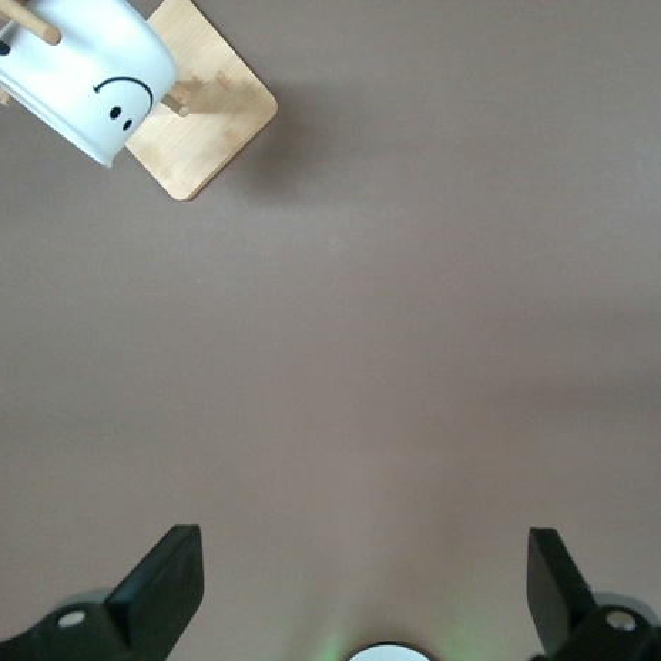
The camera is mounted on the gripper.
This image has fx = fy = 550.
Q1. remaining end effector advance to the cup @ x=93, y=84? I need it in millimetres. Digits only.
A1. 195

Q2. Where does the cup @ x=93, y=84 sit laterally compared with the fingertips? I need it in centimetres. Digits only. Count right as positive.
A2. -18

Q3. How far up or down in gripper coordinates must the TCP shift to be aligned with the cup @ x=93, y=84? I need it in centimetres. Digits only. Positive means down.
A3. -21

